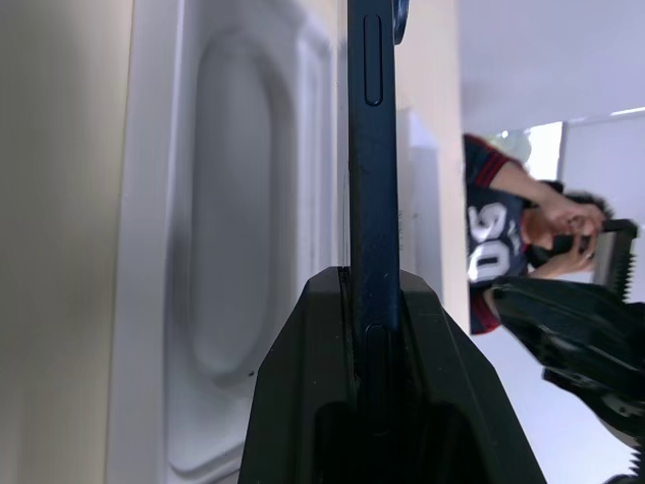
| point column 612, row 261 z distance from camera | 0.182 m |
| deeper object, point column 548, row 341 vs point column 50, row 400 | point column 548, row 341 |
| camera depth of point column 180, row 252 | 0.118 m |
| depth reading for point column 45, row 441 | 0.091 m |
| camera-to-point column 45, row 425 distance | 0.091 m |
